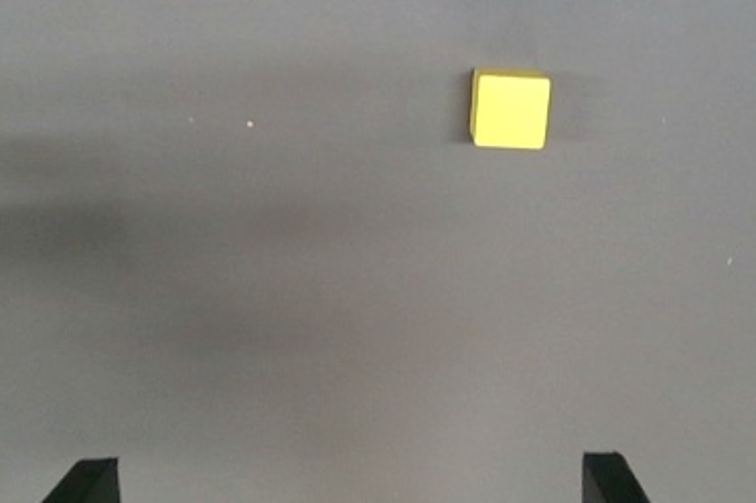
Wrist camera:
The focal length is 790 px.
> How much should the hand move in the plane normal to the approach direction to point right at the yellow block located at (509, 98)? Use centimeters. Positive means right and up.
[8.8, 7.4]
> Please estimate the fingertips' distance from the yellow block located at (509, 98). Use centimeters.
40.7
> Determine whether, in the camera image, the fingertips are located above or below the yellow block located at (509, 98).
below
